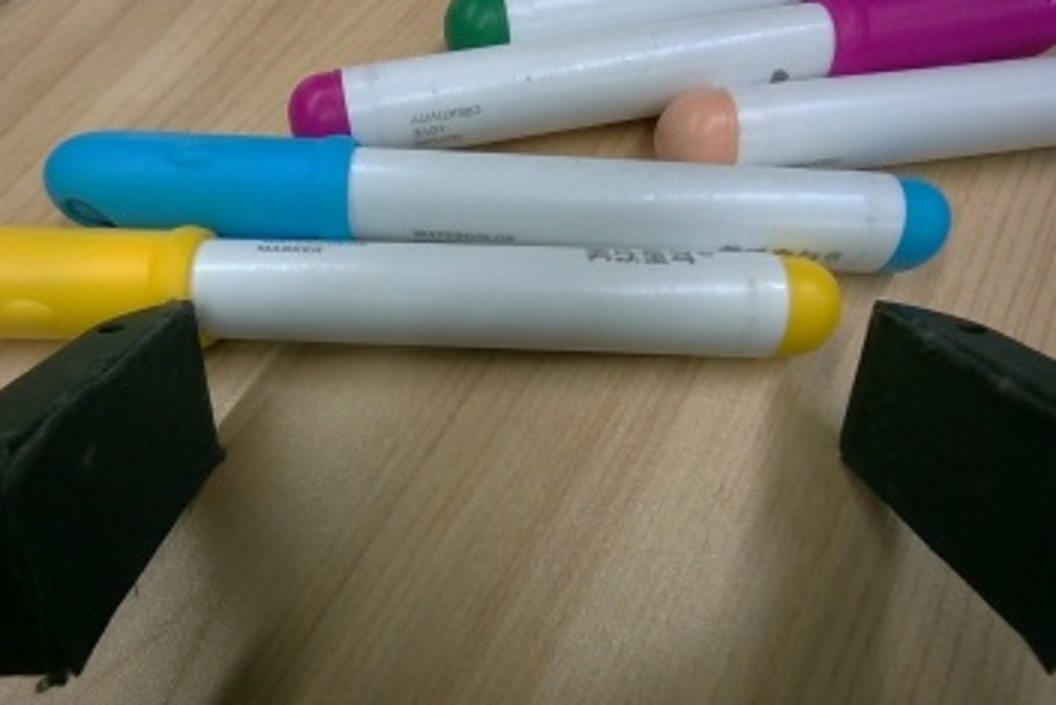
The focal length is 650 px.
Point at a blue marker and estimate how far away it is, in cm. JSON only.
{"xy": [247, 187], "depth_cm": 9.5}
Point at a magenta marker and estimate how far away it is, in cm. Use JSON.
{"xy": [490, 94], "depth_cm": 10.4}
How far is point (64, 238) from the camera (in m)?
0.090
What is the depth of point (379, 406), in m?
0.097
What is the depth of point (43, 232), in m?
0.091
